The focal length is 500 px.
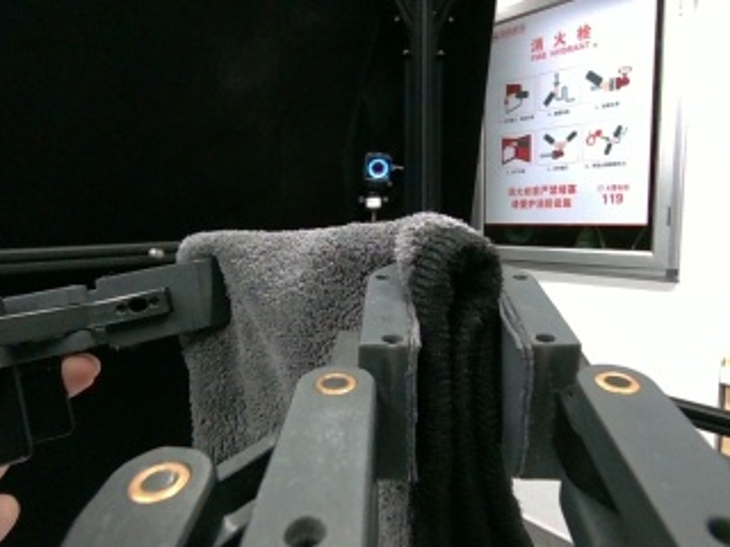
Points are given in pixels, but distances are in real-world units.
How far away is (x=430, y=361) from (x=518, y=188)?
1.46m

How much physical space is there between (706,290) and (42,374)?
4.327 ft

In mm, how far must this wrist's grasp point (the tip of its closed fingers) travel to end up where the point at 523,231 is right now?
1424

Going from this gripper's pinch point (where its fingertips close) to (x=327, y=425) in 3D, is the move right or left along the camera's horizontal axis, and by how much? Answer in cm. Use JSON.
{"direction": "left", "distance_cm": 2.3}

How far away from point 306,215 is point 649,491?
1.28 metres

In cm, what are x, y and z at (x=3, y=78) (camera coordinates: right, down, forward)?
(-60.1, -32.6, 87.4)

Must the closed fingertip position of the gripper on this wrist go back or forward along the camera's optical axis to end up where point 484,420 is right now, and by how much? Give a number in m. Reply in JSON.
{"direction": "back", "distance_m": 0.024}

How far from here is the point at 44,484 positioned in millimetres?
1052

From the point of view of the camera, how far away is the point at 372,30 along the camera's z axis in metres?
1.35

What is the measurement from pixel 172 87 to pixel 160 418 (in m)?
0.73

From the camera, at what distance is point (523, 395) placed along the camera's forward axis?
0.250ft

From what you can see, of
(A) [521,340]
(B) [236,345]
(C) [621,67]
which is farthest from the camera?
(C) [621,67]

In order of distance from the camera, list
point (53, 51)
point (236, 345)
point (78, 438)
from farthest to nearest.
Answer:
point (78, 438)
point (53, 51)
point (236, 345)

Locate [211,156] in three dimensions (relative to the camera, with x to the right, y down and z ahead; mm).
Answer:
(-335, -258, 1116)

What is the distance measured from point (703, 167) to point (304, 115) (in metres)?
0.97

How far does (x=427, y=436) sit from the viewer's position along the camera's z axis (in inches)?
3.36

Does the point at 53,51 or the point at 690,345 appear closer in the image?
the point at 53,51

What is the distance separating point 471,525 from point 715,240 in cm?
136.2

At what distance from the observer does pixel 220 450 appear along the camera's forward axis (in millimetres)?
191

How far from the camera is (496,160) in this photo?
149.9cm

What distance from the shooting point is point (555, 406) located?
0.249 ft

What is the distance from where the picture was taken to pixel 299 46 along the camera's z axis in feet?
4.00

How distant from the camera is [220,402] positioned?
7.42 inches

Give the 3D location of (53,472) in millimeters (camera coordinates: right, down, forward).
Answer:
(-630, 406, 1057)

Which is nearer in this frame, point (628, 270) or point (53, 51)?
point (53, 51)

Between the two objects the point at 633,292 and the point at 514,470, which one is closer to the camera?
the point at 514,470

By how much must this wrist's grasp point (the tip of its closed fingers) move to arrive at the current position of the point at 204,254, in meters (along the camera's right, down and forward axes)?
(-0.075, -0.013, 0.072)
